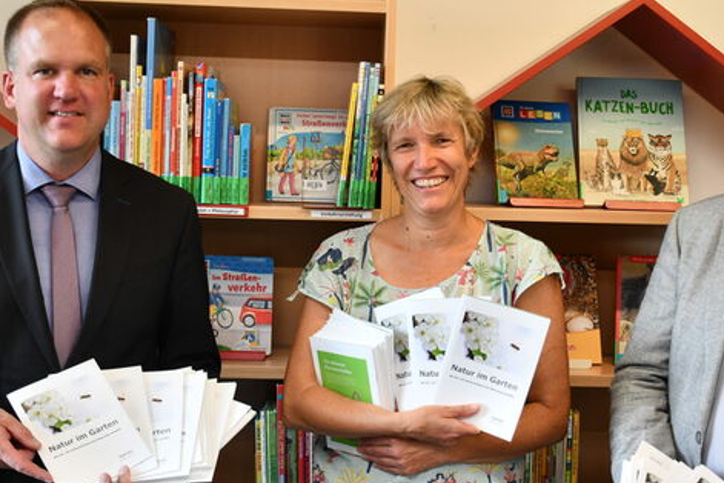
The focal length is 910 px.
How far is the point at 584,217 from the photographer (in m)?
2.77

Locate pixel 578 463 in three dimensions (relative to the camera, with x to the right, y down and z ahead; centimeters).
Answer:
(77, 79, 314)

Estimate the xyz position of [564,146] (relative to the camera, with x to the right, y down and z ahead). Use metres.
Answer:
(0.68, -0.31, 2.99)

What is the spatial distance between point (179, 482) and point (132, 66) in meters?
1.40

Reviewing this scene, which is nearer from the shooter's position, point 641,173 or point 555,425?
point 555,425

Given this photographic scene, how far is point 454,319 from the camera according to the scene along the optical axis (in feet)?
6.34

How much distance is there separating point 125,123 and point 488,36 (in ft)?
4.18

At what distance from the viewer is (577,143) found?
302 cm

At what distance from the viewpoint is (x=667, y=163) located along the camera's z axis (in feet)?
9.68

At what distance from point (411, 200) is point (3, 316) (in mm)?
917

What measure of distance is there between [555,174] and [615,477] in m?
1.21

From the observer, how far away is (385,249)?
7.31 feet

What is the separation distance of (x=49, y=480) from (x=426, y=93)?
1.17 m

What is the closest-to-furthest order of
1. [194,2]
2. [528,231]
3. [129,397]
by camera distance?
[129,397] < [194,2] < [528,231]

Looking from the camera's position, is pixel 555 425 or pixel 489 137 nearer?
pixel 555 425

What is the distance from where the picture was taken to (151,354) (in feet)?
6.73

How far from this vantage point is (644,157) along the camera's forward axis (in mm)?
2955

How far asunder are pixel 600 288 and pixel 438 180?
1.26m

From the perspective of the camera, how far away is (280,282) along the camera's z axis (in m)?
3.17

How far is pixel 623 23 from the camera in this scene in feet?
9.73

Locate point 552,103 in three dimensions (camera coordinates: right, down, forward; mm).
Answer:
(646, -465, 3044)

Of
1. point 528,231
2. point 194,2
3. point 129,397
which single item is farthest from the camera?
point 528,231
